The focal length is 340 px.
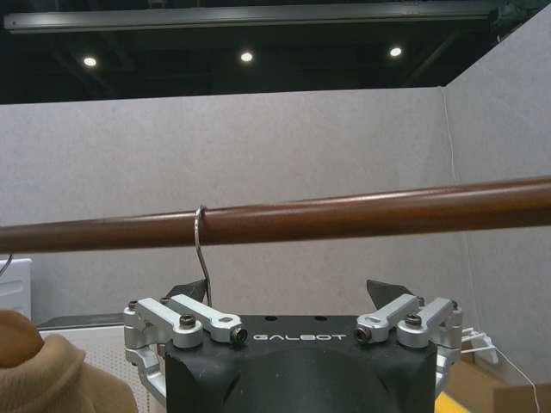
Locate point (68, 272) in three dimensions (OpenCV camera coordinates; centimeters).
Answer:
(-55.2, 17.1, 91.0)

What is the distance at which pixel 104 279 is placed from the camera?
91.0cm

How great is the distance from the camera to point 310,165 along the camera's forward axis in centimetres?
94.4

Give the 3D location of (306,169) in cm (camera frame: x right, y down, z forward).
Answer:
(9.8, -11.3, 94.4)

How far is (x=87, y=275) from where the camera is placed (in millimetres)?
910

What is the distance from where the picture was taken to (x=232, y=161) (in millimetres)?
940

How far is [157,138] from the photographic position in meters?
0.942

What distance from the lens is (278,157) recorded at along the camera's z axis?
94.5 cm

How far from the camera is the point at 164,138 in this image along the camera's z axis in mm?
942

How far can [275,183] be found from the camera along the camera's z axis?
36.95 inches

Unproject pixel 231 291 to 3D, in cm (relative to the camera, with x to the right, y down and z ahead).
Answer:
(-10.8, 21.9, 90.1)
